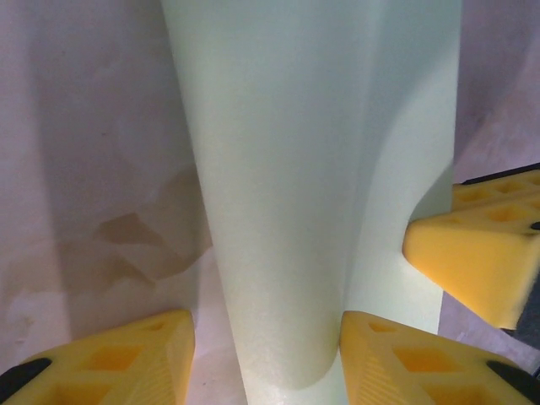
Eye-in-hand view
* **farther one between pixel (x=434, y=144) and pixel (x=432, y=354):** Pixel (x=434, y=144)
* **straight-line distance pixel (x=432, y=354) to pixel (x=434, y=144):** 7 cm
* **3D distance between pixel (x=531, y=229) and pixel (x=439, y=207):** 3 cm
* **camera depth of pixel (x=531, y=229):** 9 cm
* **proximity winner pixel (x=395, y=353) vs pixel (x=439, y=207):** Pixel (x=395, y=353)
